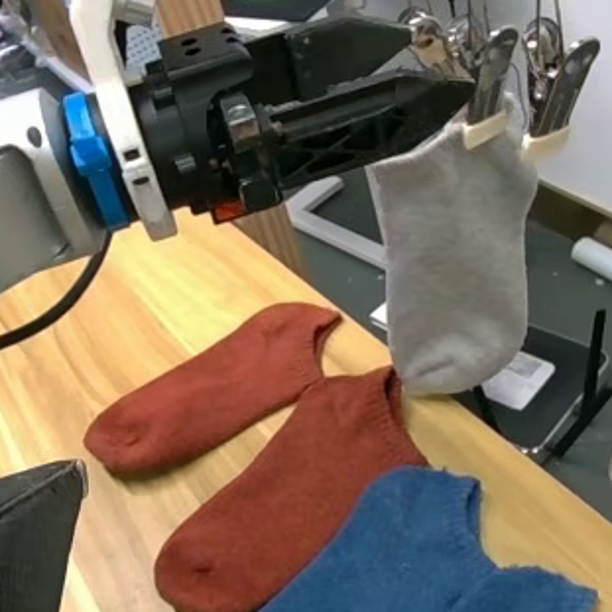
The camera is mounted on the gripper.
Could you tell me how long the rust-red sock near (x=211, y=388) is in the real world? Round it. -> about 0.19 m
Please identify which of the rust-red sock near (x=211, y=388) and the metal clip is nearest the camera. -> the metal clip
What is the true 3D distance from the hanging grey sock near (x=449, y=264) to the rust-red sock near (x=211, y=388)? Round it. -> about 0.19 m
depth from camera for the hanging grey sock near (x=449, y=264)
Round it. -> about 0.40 m
